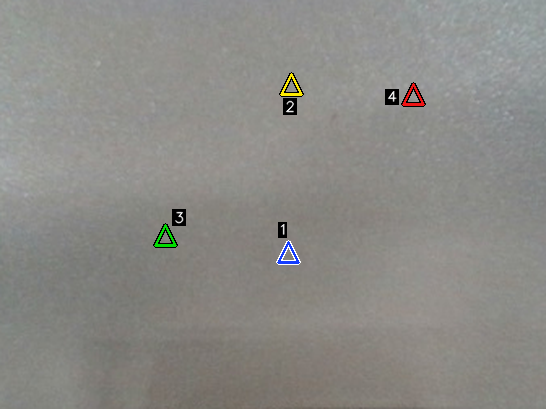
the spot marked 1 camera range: 14.3cm
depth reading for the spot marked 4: 13.9cm
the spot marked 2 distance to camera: 14.0cm
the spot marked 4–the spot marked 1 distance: 4.4cm
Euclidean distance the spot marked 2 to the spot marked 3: 4.4cm
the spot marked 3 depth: 14.4cm
